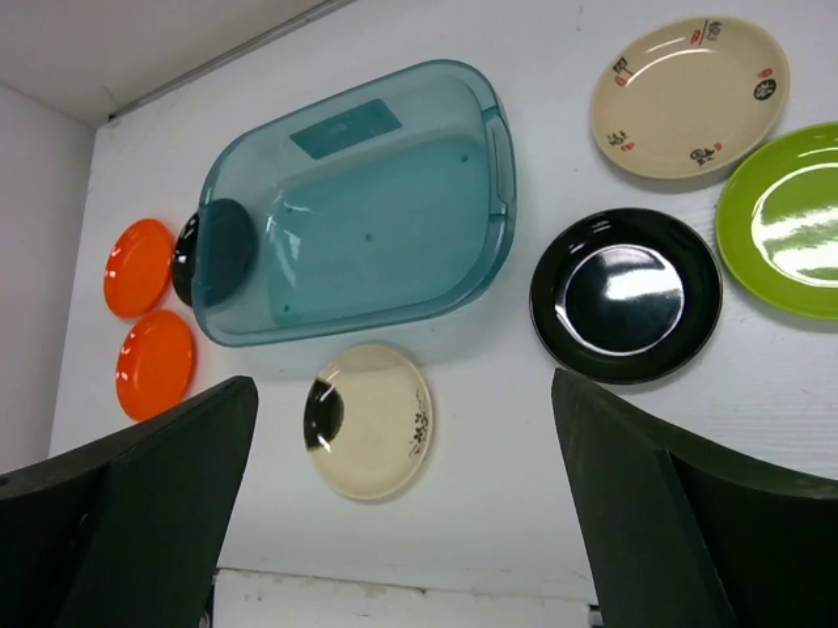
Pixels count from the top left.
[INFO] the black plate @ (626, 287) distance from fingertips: 0.338 meters
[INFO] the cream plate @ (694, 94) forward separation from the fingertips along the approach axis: 0.351 meters
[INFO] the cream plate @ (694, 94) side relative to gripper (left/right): right
